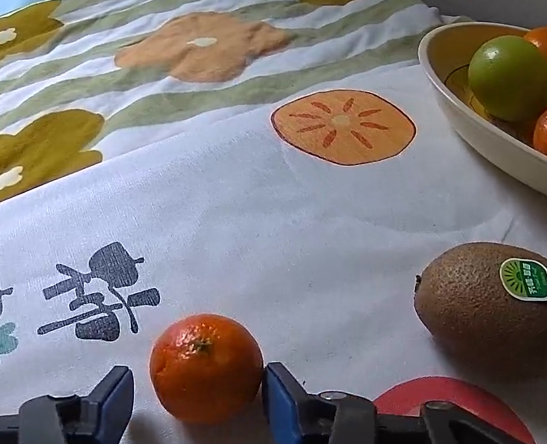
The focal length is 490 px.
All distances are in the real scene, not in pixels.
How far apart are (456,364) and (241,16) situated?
0.85 meters

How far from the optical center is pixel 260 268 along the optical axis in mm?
205

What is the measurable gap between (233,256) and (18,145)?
0.51 metres

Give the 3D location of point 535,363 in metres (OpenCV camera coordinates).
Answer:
(0.094, 0.046, 0.148)

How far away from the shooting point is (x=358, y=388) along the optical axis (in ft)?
0.54

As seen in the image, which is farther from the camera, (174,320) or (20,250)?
(20,250)

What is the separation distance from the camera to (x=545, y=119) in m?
0.24

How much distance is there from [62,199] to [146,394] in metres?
0.13

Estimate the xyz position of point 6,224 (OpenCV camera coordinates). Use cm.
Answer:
(-13.9, -0.1, 22.7)

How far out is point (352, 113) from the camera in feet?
0.96

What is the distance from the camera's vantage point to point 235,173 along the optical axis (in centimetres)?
25.1

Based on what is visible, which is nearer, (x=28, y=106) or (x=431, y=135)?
(x=431, y=135)

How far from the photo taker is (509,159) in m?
0.23

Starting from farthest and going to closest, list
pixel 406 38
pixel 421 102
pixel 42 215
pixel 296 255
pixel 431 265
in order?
1. pixel 406 38
2. pixel 421 102
3. pixel 42 215
4. pixel 296 255
5. pixel 431 265

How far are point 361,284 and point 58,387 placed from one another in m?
0.13

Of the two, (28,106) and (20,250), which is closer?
(20,250)

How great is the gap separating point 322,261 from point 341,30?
2.364ft

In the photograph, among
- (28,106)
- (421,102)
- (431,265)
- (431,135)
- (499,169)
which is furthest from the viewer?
(28,106)

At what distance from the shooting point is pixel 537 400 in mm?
158

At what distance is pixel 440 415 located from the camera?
0.09m

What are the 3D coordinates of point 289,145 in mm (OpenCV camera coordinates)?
(9, -42, 267)

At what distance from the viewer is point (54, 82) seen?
71.8 centimetres

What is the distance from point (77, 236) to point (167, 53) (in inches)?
24.30
